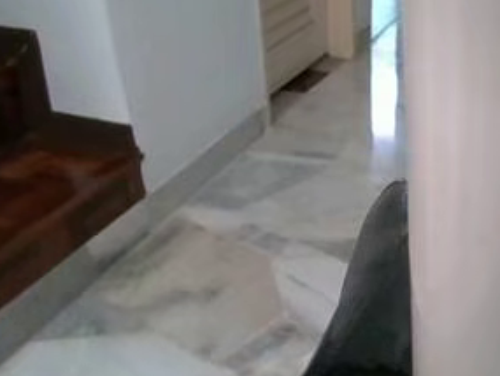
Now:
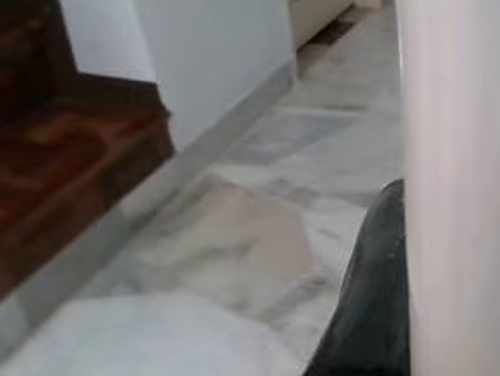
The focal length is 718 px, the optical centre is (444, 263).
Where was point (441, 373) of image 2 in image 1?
on the gripper
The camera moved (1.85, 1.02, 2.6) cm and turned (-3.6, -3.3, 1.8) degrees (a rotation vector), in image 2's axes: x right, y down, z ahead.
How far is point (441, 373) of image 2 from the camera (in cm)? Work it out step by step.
In image 1: it moves with the camera, so can't triangulate
Depth by eye: about 6.5 cm
